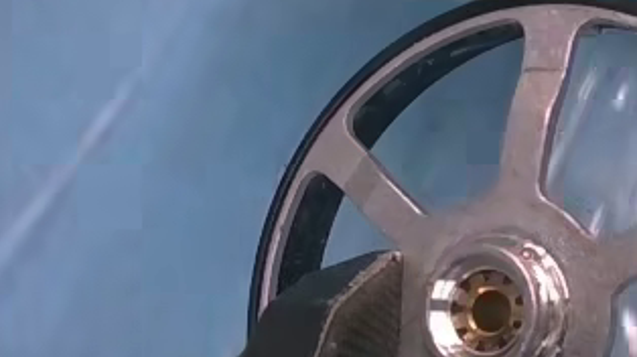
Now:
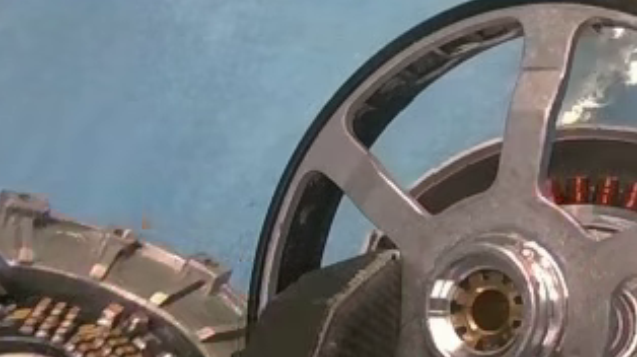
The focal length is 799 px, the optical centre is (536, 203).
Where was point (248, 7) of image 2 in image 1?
out of view
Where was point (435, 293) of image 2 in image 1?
moved
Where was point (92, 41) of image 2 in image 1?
out of view
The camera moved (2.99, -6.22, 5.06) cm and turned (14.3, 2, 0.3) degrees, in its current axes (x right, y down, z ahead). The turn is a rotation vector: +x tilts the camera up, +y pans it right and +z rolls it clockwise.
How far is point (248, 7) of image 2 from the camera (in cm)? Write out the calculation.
Same point in image 1: out of view, so can't triangulate
Estimated depth ≈ 26.7 cm
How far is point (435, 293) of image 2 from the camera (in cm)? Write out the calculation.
Same point in image 1: it moved, so can't triangulate
Estimated depth ≈ 10.3 cm
